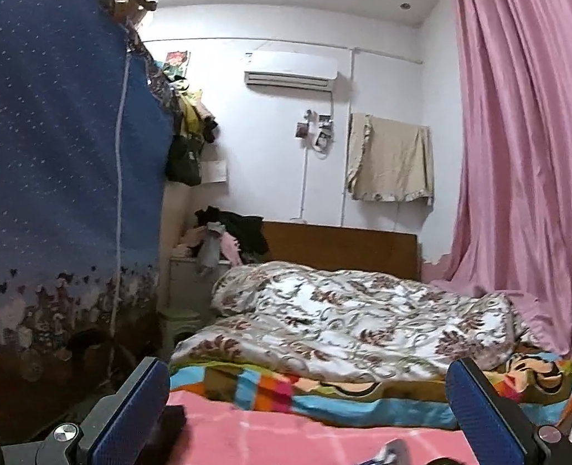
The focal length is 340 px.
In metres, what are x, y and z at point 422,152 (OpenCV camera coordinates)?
(1.155, -0.709, 2.705)

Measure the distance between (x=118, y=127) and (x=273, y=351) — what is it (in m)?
1.026

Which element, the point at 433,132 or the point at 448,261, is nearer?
the point at 448,261

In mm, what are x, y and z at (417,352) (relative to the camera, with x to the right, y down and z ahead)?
(371, 336, 869)

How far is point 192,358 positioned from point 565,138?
168.6 cm

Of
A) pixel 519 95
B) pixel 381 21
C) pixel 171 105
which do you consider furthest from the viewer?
pixel 381 21

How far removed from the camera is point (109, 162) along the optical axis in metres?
1.123

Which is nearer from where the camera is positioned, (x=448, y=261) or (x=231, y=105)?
(x=448, y=261)

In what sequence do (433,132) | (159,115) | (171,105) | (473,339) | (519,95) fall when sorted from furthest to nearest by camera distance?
(433,132)
(171,105)
(159,115)
(519,95)
(473,339)

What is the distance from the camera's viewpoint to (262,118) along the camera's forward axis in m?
2.818

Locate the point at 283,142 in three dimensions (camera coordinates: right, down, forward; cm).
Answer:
(-2.8, -76.4, 281.2)

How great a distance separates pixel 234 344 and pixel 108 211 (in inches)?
28.02

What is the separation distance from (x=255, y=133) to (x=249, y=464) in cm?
276.1

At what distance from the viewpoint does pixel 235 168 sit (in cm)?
277.8

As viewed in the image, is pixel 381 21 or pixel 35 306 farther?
pixel 381 21

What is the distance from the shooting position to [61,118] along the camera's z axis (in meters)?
0.789

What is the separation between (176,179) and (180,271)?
0.623 m

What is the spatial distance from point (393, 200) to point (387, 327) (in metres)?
1.847

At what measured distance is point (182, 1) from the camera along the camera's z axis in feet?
9.448

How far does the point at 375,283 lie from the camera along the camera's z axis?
1817 mm

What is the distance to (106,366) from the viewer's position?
3.511ft

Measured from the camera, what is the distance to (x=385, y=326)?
105.7cm

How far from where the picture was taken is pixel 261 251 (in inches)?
100.96
